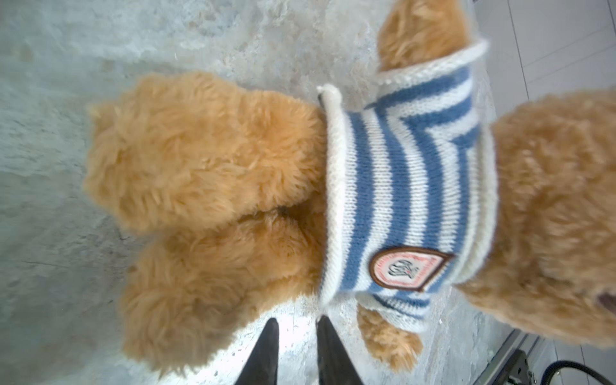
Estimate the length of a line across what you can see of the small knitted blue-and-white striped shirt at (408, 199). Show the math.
True size ≈ 12.3 cm
Endpoints: (408, 67), (408, 330)
Apparent size = 330 - 67 = 263 px
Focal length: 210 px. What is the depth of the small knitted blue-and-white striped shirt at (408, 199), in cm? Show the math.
Depth = focal length · true size / apparent size = 210 · 12.3 / 263 = 9.8 cm
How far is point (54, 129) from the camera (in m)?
0.114
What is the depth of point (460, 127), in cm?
9.5
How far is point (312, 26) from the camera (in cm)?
22.4
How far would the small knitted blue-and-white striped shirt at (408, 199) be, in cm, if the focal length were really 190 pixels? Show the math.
Depth = focal length · true size / apparent size = 190 · 12.3 / 263 = 8.9 cm
